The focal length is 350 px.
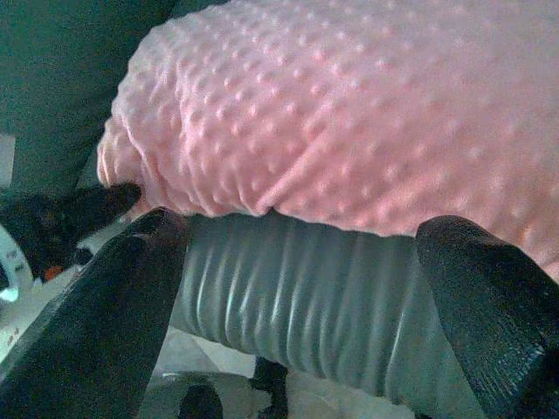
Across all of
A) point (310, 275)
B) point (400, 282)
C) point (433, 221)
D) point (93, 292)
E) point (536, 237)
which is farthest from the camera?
point (310, 275)

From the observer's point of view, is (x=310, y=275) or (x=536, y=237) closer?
(x=536, y=237)

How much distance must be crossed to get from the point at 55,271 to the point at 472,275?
11.51 inches

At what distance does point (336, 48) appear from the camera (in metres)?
0.220

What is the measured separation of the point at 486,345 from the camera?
0.070 m

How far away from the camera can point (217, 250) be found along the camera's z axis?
1.103ft

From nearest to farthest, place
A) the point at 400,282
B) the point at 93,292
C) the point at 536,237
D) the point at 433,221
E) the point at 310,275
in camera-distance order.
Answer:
the point at 93,292
the point at 433,221
the point at 536,237
the point at 400,282
the point at 310,275

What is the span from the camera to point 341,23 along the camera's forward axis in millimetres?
227

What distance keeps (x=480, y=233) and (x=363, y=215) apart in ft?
0.453

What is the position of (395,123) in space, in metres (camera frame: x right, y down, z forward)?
(0.062, -0.044, 0.193)

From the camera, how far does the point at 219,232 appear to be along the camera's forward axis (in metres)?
0.338

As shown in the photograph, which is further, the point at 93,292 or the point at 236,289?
the point at 236,289

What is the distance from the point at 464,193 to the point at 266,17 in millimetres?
189

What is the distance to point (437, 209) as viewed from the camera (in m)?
0.191

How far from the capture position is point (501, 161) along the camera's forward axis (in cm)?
17.1

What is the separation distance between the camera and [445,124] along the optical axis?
182 mm

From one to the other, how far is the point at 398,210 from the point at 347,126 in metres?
0.057

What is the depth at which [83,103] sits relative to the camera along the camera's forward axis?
0.436m

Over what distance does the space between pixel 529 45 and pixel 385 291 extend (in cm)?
16.2

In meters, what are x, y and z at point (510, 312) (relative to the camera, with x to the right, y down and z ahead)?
(0.041, 0.019, 0.063)

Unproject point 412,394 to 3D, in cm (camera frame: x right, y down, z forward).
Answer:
(9.0, 13.0, 24.2)

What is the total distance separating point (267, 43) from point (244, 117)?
0.196 feet
